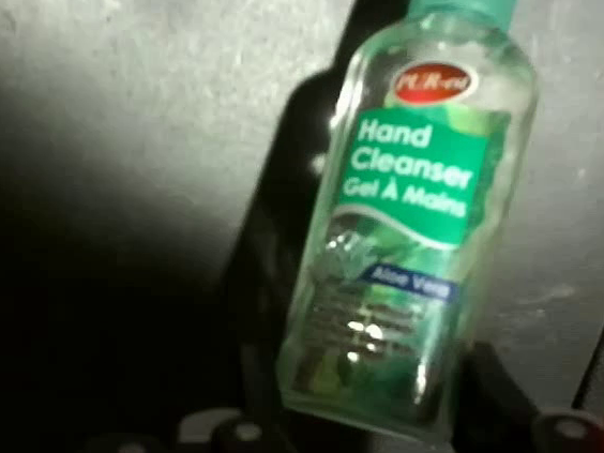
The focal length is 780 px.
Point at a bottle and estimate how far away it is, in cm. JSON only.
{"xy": [396, 216], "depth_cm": 14.8}
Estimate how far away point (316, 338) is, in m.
0.15
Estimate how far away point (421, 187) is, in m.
0.15
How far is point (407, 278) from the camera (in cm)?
14.8
